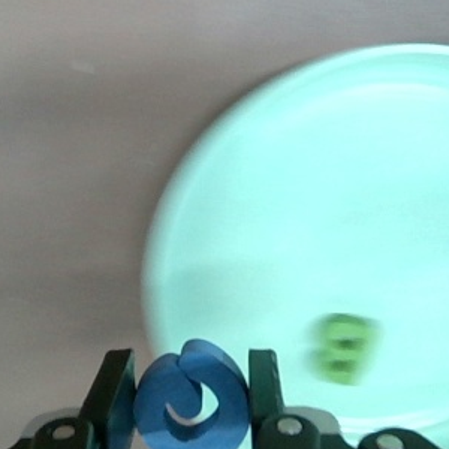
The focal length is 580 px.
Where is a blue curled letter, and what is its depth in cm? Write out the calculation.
Pixel: (172, 380)
Opposite edges: (143, 436), (244, 380)
Size in pixels = √((244 - 143)² + (436 - 380)²) = 115 px
Physical size ≈ 2.9 cm
Depth = focal length · physical size / size in pixels = 580 · 2.9 / 115 = 14.6 cm
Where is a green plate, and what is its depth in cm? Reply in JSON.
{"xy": [409, 219], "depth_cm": 24.9}
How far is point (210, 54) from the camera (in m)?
0.234
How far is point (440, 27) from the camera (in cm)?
23.2
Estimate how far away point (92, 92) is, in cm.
23.8
